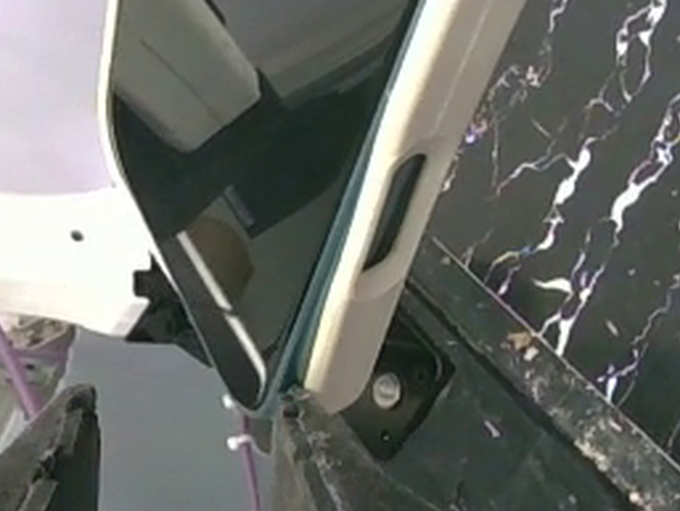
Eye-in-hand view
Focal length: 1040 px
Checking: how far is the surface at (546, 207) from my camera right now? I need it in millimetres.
528
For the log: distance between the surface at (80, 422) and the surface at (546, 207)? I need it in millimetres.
426
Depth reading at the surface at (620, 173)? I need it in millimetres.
500
